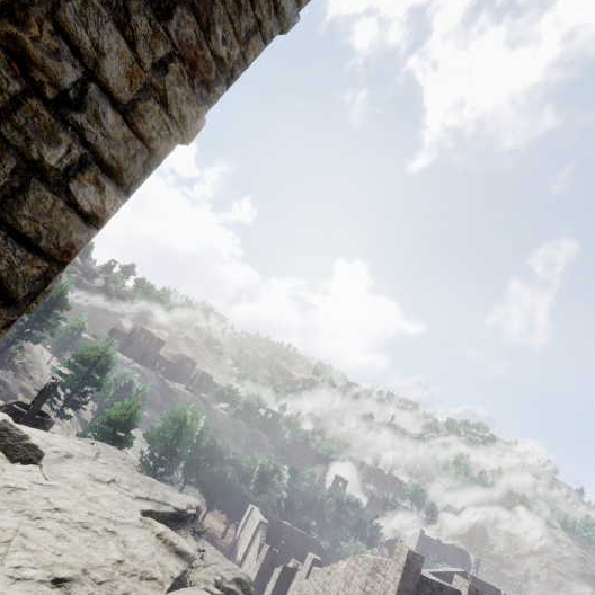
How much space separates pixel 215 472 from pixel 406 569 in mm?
38309

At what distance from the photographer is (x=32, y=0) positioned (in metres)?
1.90

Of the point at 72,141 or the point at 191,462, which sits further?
the point at 191,462

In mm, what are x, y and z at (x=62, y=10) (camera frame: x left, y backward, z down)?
(1277, -2013, -1577)

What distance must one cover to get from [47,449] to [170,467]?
30.1 meters

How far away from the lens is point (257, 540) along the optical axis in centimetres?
4110

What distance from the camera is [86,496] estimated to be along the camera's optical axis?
906cm

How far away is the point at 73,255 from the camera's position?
2448 millimetres

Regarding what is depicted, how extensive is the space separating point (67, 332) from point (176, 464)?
45300 mm

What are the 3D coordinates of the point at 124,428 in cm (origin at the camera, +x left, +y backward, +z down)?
(1396, -3106, 1063)

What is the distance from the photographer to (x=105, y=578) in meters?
6.65

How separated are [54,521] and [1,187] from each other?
7.94 meters

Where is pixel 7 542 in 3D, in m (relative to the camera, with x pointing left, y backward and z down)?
(4.77, -6.51, 4.04)

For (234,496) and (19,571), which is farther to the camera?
(234,496)

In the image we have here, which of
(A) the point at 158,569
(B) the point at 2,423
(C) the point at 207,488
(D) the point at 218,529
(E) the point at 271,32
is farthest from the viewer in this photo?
(D) the point at 218,529

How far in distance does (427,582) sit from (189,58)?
28.9m

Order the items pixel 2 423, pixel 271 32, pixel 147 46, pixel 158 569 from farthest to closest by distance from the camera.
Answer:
pixel 2 423, pixel 158 569, pixel 271 32, pixel 147 46

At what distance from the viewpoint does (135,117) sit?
252 centimetres

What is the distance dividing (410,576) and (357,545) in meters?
51.0

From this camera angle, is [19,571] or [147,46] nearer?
[147,46]

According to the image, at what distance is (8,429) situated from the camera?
10.3 m

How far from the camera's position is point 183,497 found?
50.5 feet

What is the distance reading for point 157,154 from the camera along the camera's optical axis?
8.98 ft
